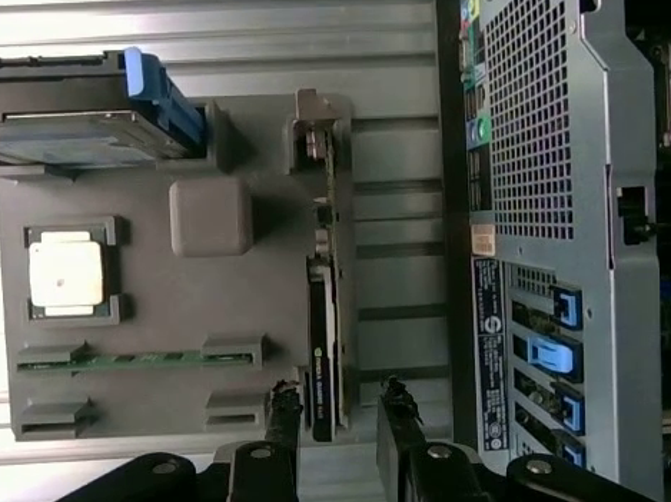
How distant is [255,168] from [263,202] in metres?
0.022

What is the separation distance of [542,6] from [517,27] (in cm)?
2.5

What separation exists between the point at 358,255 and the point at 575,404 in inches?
6.65

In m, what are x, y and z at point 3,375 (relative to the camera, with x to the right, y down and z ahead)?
(-0.210, 0.079, 0.347)

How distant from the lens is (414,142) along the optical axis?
0.356 metres

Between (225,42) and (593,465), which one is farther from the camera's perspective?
(225,42)

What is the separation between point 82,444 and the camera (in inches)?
13.88

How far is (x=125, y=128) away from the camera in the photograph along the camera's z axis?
21.6 cm

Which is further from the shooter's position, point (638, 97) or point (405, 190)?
point (405, 190)

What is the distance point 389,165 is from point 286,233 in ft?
0.256

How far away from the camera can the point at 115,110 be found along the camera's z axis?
19.2 centimetres

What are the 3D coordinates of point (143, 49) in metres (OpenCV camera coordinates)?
(-0.119, -0.126, 0.343)

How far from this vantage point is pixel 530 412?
328 millimetres

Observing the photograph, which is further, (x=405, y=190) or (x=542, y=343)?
(x=405, y=190)

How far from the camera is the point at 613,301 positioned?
7.65 inches

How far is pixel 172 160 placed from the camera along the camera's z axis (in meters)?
0.306

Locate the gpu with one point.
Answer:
[325, 306]

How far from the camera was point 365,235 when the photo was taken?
1.174 ft
